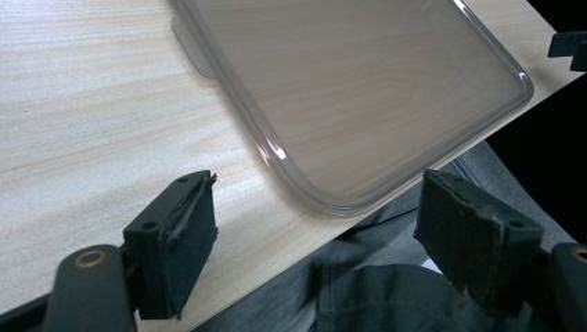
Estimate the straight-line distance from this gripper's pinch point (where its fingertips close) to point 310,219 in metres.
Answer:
0.04

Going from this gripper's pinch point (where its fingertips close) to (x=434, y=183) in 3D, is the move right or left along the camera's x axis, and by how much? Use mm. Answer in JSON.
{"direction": "right", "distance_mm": 31}

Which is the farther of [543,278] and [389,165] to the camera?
[389,165]

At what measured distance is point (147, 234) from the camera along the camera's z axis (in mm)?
61

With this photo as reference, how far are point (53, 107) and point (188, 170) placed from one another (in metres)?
0.06

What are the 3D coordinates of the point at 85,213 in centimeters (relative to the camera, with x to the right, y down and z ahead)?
(-7.6, 1.7, 10.9)

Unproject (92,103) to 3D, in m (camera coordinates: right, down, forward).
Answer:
(-0.086, -0.027, 0.128)

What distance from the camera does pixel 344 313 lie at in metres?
0.23

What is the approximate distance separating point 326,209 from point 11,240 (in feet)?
0.39

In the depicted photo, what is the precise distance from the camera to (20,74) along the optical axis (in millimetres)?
121

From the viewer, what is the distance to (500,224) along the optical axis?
0.213ft

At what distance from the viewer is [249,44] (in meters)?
0.18

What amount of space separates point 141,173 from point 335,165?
3.74 inches

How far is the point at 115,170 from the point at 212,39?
3.67 inches

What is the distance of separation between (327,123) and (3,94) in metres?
0.14

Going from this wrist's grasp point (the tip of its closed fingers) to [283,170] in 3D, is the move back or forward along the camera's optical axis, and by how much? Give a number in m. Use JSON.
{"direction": "forward", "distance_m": 0.036}

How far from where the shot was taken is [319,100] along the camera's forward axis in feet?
0.60

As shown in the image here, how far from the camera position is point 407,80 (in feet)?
0.76

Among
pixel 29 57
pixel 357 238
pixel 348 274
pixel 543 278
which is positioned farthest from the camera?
pixel 357 238

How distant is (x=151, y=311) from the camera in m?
0.07

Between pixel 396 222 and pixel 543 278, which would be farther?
pixel 396 222

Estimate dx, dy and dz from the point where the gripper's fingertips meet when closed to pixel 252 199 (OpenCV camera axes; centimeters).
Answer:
(-2.8, 0.8, 2.3)

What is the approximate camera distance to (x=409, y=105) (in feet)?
0.71

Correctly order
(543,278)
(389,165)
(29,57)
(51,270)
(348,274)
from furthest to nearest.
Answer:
1. (348,274)
2. (389,165)
3. (29,57)
4. (51,270)
5. (543,278)

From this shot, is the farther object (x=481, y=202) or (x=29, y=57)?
(x=29, y=57)

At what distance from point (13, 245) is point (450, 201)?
0.14m

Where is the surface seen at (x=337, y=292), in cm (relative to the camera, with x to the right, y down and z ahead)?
(3.4, 9.9, 23.4)
